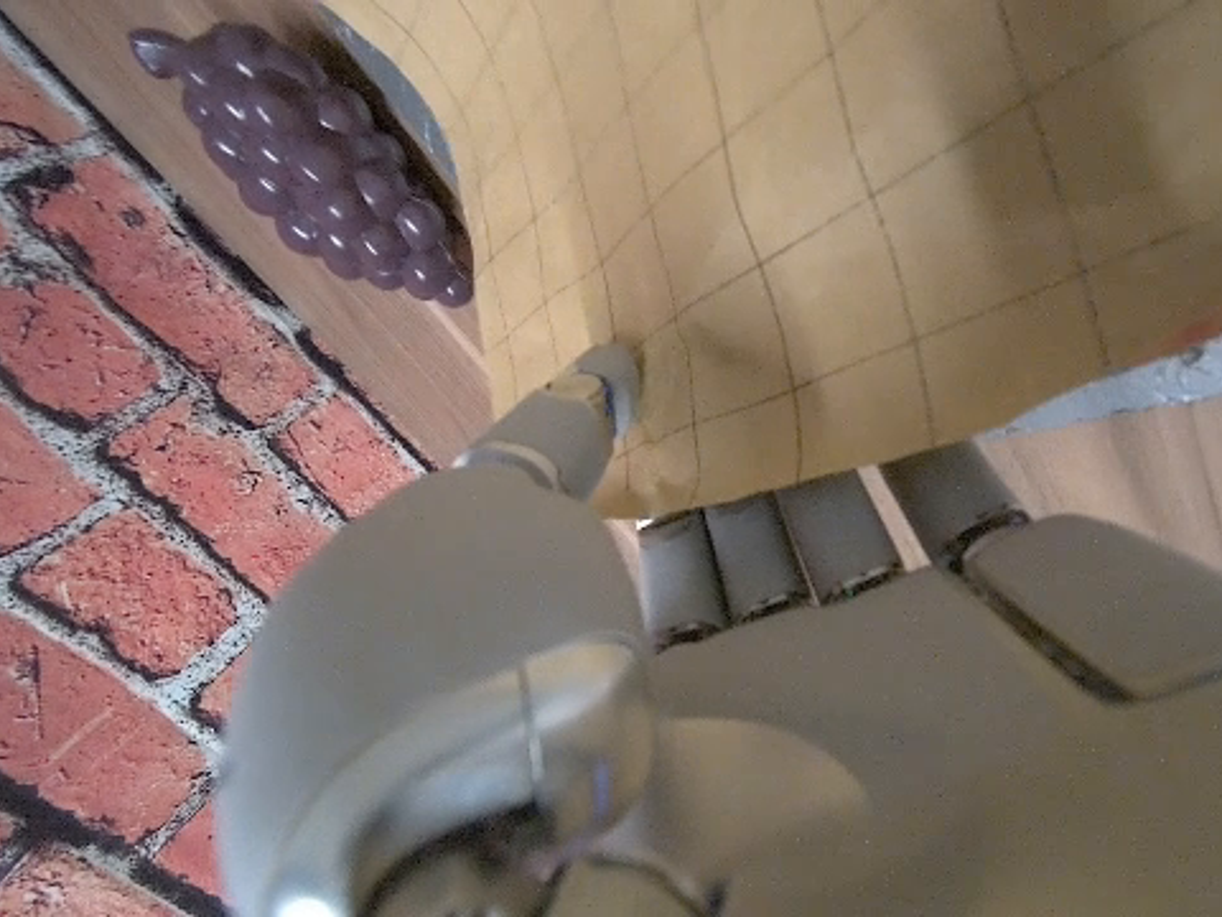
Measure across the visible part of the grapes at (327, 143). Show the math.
Real size ≈ 6.2 cm
Edge pixels: (250, 210), (369, 107)
Size in the image = sqrt((369 - 250)^2 + (210 - 107)^2) = 157 px
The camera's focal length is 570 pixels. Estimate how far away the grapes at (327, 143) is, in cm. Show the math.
Depth = focal length * real size / size in the image = 570 * 6.2 / 157 = 22.5 cm
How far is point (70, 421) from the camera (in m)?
0.341
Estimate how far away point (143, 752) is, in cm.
34.2
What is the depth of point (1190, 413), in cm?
15.8
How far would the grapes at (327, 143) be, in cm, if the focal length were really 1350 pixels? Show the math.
Depth = focal length * real size / size in the image = 1350 * 6.2 / 157 = 53.3 cm
